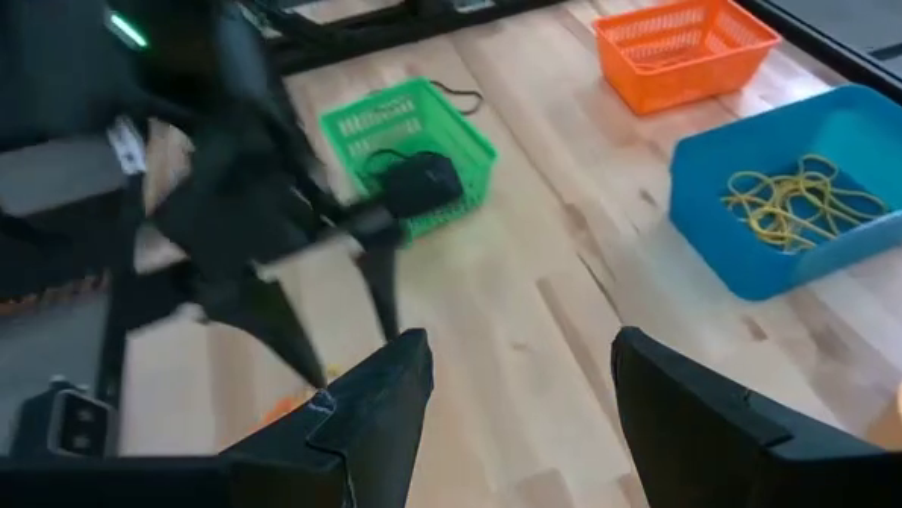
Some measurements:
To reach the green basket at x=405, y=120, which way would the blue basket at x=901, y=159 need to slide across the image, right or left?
Left
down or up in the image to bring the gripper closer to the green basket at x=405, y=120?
Up
